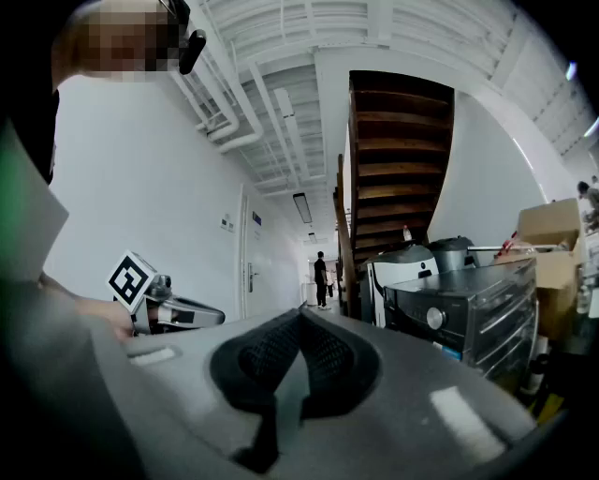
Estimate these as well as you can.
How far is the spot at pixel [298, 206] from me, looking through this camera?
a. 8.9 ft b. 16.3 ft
a
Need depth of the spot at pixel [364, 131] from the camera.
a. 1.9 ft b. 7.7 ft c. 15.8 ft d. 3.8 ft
d
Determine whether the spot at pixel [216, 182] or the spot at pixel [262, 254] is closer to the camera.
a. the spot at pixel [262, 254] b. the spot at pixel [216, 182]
b
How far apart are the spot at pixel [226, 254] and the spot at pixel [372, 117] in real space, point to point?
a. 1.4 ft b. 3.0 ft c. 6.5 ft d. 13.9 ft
c
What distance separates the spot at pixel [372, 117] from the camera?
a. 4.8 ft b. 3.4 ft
b
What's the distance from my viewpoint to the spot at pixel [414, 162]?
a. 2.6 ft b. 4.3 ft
b
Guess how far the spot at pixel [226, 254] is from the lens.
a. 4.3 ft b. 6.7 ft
a
